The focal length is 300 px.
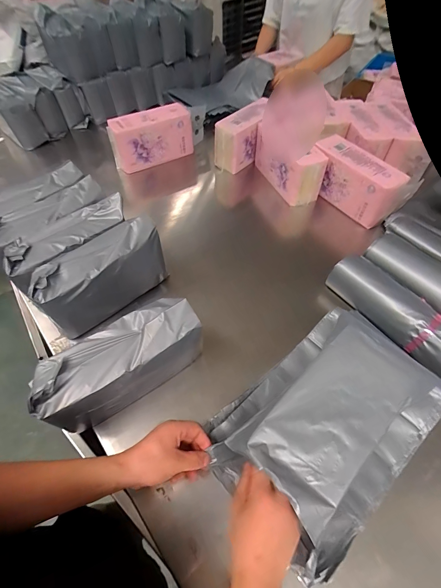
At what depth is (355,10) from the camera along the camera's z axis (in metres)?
1.286

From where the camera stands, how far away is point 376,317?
1.968 ft

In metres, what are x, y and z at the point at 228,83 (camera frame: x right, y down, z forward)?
(0.035, -0.964, 1.361)

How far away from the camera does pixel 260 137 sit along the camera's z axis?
922 millimetres

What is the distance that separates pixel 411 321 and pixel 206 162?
783 millimetres

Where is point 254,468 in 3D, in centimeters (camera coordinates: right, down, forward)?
(4.3, 22.3, 38.1)

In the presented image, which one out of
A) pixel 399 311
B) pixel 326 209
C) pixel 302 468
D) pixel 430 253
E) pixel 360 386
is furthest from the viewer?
pixel 326 209

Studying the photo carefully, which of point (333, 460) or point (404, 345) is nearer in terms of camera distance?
point (333, 460)

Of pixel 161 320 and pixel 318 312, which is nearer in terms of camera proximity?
pixel 161 320

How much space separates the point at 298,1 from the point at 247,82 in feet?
1.589

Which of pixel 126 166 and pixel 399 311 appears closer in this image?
pixel 399 311

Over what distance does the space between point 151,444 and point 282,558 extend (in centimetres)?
20.1

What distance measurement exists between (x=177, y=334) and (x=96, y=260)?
217mm

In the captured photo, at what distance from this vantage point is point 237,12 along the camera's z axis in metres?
1.823

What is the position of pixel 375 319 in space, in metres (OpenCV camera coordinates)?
(0.314, 0.051, 0.602)

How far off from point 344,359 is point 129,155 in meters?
0.810

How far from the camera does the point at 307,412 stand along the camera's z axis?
0.420 m

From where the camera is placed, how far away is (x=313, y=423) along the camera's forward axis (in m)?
0.413

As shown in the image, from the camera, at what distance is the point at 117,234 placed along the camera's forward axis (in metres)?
0.573

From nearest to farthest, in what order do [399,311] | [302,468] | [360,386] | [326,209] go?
[302,468] < [360,386] < [399,311] < [326,209]

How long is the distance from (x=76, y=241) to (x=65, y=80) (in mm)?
693

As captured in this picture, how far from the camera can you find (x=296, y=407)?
1.398 ft

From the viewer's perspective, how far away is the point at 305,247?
92.0 centimetres
